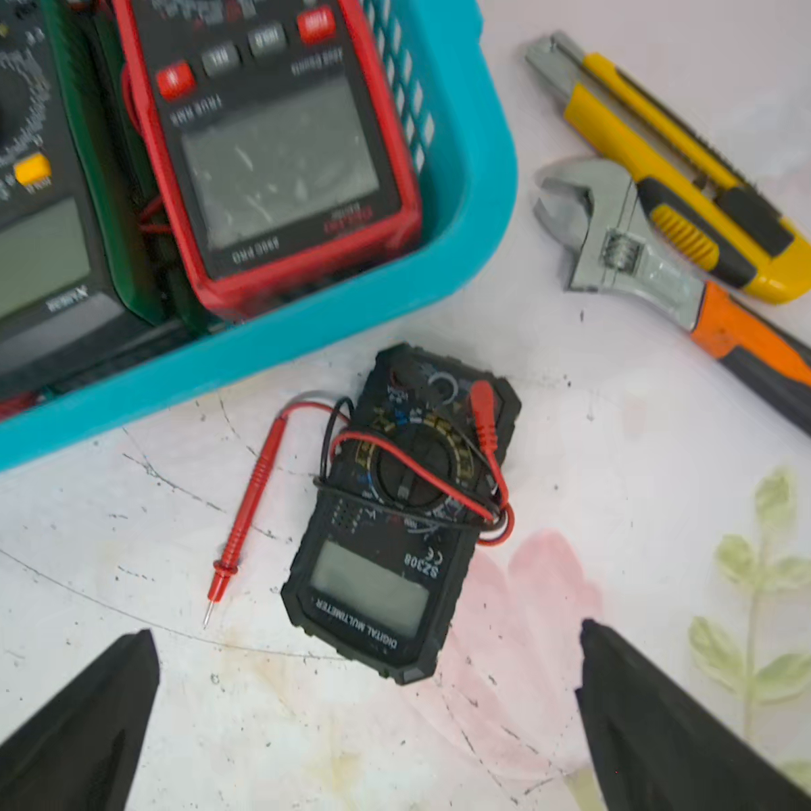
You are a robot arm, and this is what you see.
<question>Estimate the physical length of the yellow utility knife from the picture. (in cm) Leave out the unit.</question>
<answer>16.0</answer>
<question>If I'm looking through this camera, how far away is the turquoise basket? (in cm) Leave out the unit.</question>
<answer>12.8</answer>
